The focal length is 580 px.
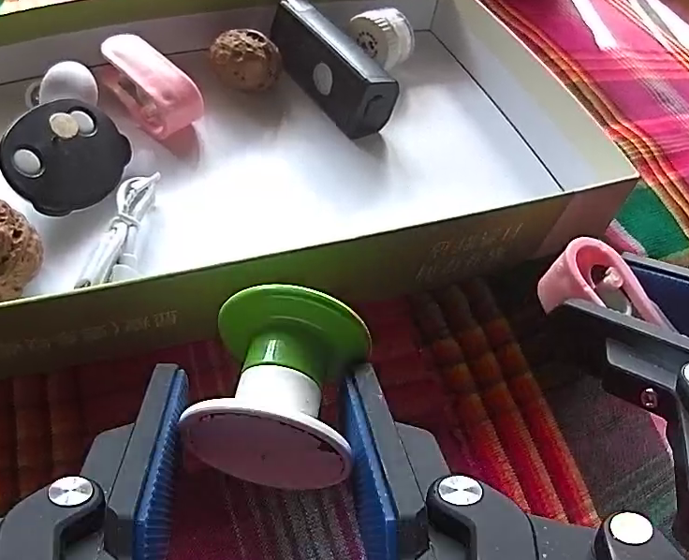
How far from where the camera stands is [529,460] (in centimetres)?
15.5

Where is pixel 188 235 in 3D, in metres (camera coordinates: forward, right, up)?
(0.180, -0.050, 0.014)

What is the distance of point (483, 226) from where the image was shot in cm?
16.3

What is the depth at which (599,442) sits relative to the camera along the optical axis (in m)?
0.162

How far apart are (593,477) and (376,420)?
9.4 cm

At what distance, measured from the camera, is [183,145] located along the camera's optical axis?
0.203m

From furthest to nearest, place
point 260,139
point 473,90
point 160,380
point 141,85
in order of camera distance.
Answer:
point 473,90, point 260,139, point 141,85, point 160,380

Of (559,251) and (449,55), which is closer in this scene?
(559,251)

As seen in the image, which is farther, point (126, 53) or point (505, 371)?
point (126, 53)

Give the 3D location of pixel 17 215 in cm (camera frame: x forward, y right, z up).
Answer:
(14.5, -9.3, 1.7)

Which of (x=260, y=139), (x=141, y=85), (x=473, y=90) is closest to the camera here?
(x=141, y=85)

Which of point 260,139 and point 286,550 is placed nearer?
point 286,550

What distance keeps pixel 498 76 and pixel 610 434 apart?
159mm

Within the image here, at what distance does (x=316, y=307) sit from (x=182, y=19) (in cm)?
17.0

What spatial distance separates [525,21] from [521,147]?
0.136 metres

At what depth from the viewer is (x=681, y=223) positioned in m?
0.228

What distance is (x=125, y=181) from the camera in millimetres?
180

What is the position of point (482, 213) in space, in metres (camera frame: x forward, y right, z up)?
(0.157, 0.039, 0.018)

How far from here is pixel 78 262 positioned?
166 mm

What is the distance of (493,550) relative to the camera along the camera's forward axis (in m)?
0.071

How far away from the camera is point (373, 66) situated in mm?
207

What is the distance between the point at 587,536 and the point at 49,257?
164 millimetres

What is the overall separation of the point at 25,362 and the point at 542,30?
322 millimetres
